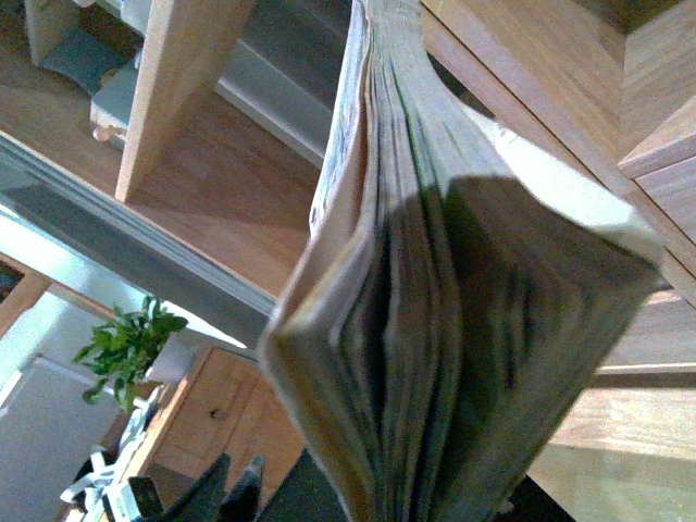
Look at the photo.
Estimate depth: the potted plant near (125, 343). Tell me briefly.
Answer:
Somewhere near 1517 millimeters.
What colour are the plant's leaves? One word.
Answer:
Green
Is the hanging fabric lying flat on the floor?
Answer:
No, it's hanging up.
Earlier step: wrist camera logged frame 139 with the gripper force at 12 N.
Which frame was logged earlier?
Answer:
Frame 139
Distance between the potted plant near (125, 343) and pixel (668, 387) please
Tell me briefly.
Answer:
Approximately 1571 millimeters.
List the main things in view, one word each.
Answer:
Fabric, shelves, plant, drawers
